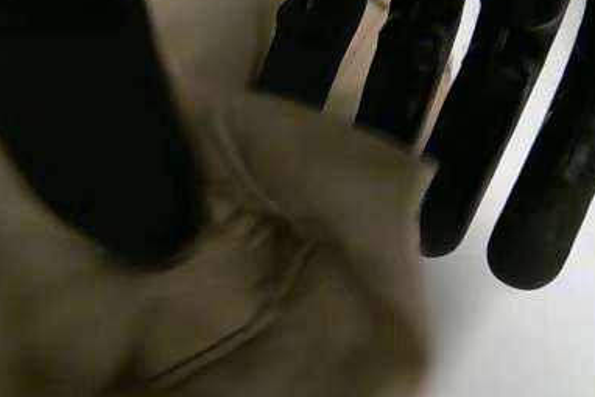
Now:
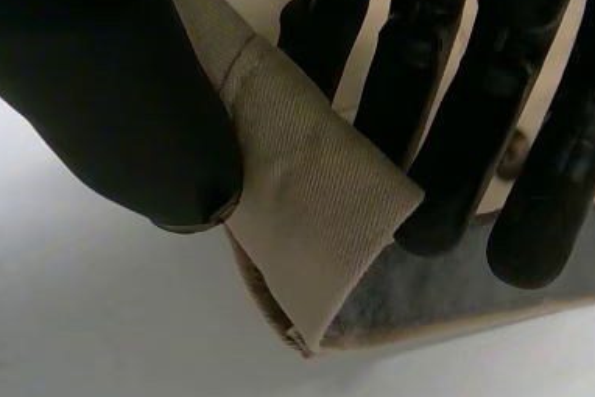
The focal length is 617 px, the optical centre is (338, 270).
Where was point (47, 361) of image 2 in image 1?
out of view
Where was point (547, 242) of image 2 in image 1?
on the gripper
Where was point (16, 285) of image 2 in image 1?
out of view
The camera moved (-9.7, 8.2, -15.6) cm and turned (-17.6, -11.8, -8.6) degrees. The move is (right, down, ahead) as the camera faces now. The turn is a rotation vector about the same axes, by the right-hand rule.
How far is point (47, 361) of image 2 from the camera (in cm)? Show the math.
Same point in image 1: out of view, so can't triangulate
Estimated depth ~ 17.9 cm
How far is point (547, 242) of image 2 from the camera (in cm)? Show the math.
Same point in image 1: it moves with the camera, so can't triangulate
Estimated depth ~ 11.8 cm
